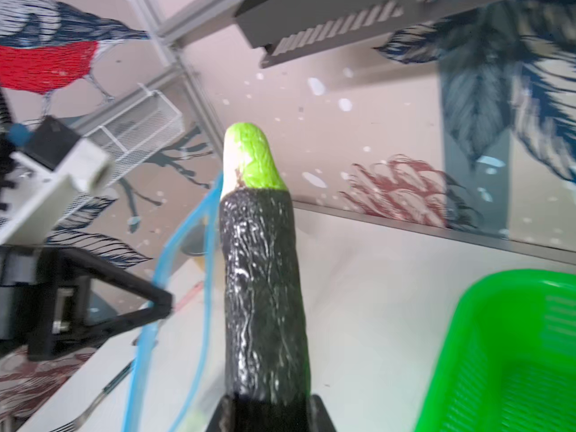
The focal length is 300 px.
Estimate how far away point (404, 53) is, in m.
0.410
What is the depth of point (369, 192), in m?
0.604
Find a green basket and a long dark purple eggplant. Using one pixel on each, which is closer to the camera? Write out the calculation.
Green basket: pixel (560, 420), depth ≈ 28.5 cm
Long dark purple eggplant: pixel (268, 379), depth ≈ 8.9 cm
Comparison: 8.9 < 28.5
Closer to the camera: long dark purple eggplant
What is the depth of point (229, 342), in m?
0.097
